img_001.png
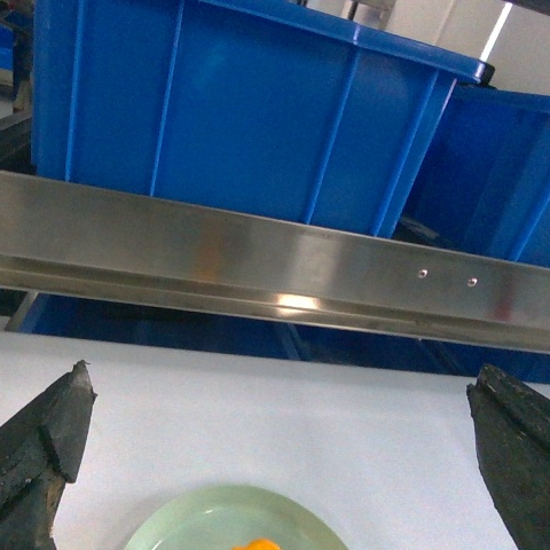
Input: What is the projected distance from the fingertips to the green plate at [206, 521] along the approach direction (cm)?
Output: Around 12.8 centimeters
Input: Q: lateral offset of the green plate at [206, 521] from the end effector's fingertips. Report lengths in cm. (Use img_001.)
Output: Left by 3.1 centimeters
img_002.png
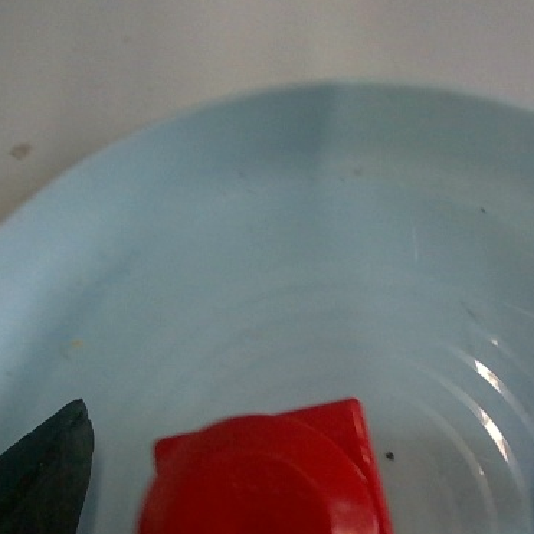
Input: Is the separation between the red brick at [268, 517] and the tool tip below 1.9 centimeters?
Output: No
